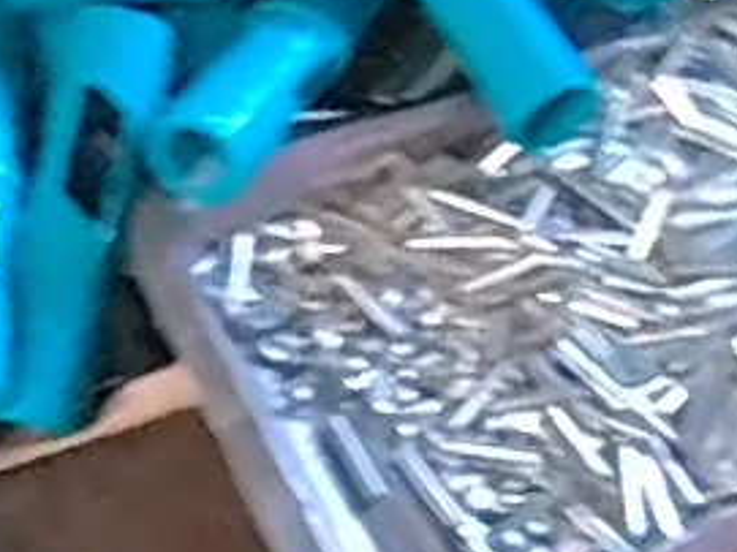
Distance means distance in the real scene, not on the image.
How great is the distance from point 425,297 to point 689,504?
0.321ft

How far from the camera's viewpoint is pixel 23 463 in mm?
435

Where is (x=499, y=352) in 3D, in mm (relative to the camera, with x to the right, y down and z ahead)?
(38, 22, 438)

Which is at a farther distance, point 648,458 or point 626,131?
point 626,131

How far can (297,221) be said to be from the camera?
463 millimetres

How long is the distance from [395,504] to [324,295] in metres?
0.071

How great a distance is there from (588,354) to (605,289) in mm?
22

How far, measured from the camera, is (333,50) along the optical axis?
1.510ft

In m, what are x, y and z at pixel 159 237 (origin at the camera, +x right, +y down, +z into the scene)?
(-0.057, -0.011, 0.428)

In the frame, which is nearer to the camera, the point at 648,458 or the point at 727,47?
the point at 648,458

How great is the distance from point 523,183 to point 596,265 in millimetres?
40

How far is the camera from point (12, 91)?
442mm

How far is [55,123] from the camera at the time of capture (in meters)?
0.441

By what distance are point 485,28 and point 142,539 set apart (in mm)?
177

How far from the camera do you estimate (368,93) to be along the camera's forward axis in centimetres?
48.9

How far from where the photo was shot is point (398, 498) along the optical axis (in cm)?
41.4

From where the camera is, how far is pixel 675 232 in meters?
0.441

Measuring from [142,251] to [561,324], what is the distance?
0.119 metres

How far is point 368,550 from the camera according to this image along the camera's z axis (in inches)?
15.87

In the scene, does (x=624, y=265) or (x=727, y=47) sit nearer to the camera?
(x=624, y=265)

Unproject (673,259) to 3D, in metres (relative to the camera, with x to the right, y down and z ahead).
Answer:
(0.089, -0.005, 0.438)
